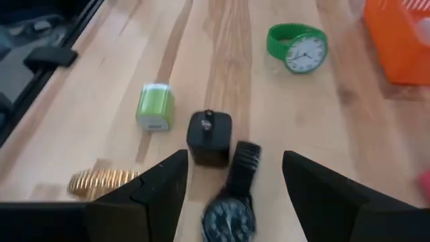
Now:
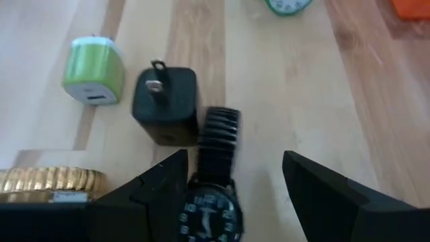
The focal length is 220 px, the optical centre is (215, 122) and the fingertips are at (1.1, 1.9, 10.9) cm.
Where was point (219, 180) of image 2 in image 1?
[241, 193]
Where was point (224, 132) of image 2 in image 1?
[247, 160]
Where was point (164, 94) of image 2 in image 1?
[210, 131]
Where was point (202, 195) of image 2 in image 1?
[228, 203]
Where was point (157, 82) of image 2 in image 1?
[208, 124]
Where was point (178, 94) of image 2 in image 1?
[218, 131]
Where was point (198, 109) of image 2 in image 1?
[231, 143]
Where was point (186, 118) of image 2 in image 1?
[222, 148]
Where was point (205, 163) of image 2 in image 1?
[232, 181]
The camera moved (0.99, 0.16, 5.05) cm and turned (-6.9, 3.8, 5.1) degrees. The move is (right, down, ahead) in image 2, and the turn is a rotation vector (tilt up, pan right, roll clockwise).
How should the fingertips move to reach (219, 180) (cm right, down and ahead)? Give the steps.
Match in image 1: (241, 193)
Lens distortion: small
With the camera's turn undone = (241, 193) rotated by (6.9, -3.8, -5.1) degrees = (231, 163)
Shift in y = 163 − 180 = -17 px
Pixels from centre = 163 − 122 = 41 px
Depth = (focal length × move down − pixels from centre × move ahead) ÷ shift = (220 × 0.16 − 41 × 5.05) ÷ (-17) = (35.2 − 207.05) ÷ (-17) = -171.85 ÷ (-17) = 10.1 cm
Right of the camera = (x − centre x) × depth ÷ focal length = (219 − 215) × 10.1 ÷ 220 = 0.2 cm
Down from the camera = (y − centre y) × depth ÷ focal length = (180 − 122) × 10.1 ÷ 220 = 2.7 cm
From the fingertips = (right, down, depth) − fingertips = (0.2, 2.7, 10.1) − (1.1, 1.9, 10.9) = (-0.9, 0.8, -0.8) cm
Would closing now pinch that exact spot? yes
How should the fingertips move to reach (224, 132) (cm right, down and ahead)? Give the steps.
Match in image 1: (247, 160)
Lens distortion: small
With the camera's turn undone = (247, 160) rotated by (6.9, -3.8, -5.1) degrees = (234, 131)
Shift in x = 234 − 224 = 10 px
Pixels from centre = 234 − 215 = 19 px
Depth = (focal length × move right − pixels from centre × move ahead) ÷ shift = (220 × 0.99 − 19 × 5.05) ÷ 10 = (217.8 − 95.95) ÷ 10 = 121.85 ÷ 10 = 12.2 cm
Right of the camera = (x − centre x) × depth ÷ focal length = (224 − 215) × 12.2 ÷ 220 = 0.5 cm
Down from the camera = (y − centre y) × depth ÷ focal length = (132 − 122) × 12.2 ÷ 220 = 0.6 cm
From the fingertips = (right, down, depth) − fingertips = (0.5, 0.6, 12.2) − (1.1, 1.9, 10.9) = (-0.6, -1.3, 1.3) cm
Would closing now pinch that exact spot? no
